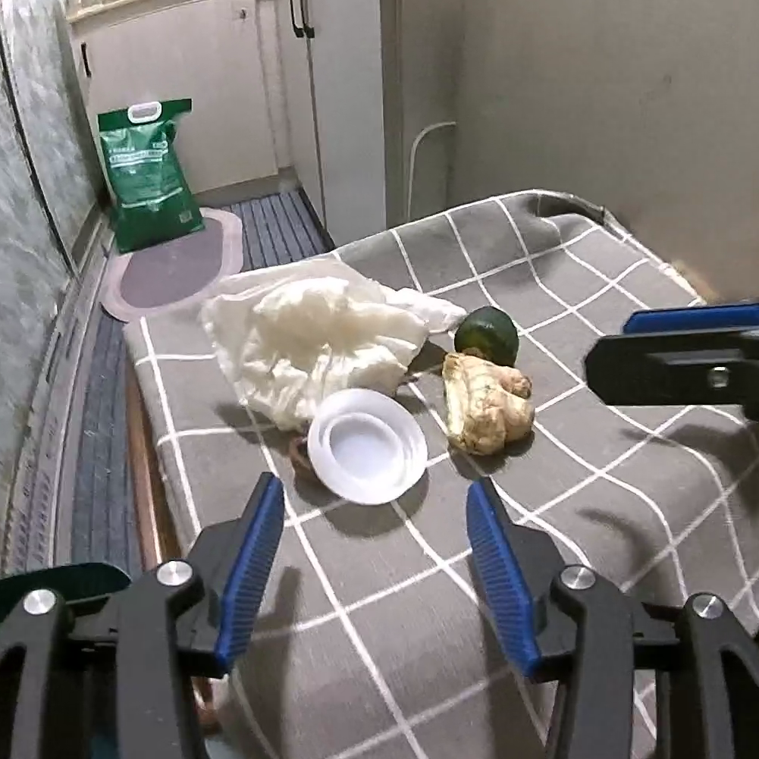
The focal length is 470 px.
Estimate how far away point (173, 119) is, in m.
1.09
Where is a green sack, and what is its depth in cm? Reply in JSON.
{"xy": [144, 177], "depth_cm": 109.0}
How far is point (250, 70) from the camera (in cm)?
108.8
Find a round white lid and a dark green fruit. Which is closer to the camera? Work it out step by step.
Round white lid: pixel (368, 446), depth ~ 15.6 cm
Dark green fruit: pixel (485, 332), depth ~ 18.0 cm
Depths: 15.6 < 18.0
Closer: round white lid
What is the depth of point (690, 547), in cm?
11.9
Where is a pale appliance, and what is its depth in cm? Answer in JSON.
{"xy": [641, 93], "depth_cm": 21.9}
